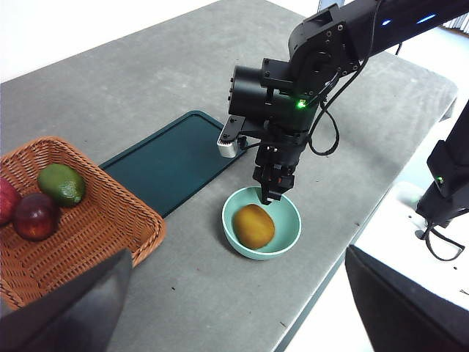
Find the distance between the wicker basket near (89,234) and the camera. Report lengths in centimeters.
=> Maybe 50.5 cm.
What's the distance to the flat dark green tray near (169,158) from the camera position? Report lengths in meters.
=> Looks like 0.631 m.
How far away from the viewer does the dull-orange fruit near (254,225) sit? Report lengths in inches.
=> Estimated at 19.8 in.
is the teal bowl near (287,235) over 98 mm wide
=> yep
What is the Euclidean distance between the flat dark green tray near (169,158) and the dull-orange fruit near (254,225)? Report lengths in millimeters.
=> approx 230 mm
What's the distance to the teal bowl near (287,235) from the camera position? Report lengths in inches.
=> 20.1 in, roughly.
